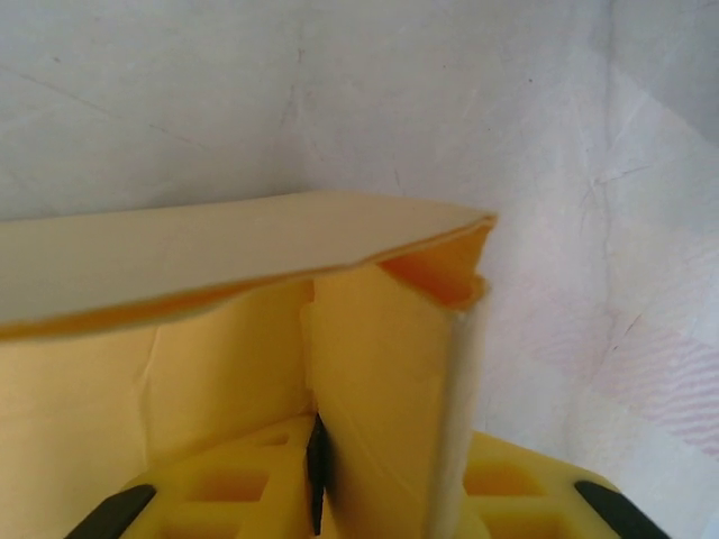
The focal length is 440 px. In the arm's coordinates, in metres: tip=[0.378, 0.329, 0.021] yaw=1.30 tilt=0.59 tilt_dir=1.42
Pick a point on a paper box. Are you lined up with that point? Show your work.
Paper box: pixel (165, 334)
Going straight down, the gripper lands at: (346, 421)
Offset right in the image ≈ -0.033 m
Offset up in the image ≈ 0.032 m
Image right, in the arm's axes = (cos(yaw), sin(yaw)) = (cos(1.30), sin(1.30)) = (0.267, 0.964)
Image up, in the arm's axes = (-sin(yaw), cos(yaw)) = (-0.964, 0.267)
Move = offset right * image right + offset up * image up = -0.033 * (0.267, 0.964) + 0.032 * (-0.964, 0.267) = (-0.040, -0.023) m
New position = tip + move = (0.378, 0.329) + (-0.040, -0.023) = (0.338, 0.306) m
Length of the move = sqrt((-0.040)^2 + (-0.023)^2) = 0.046 m
Lined up (within 0.02 m)? 0.046 >= 0.02, so no
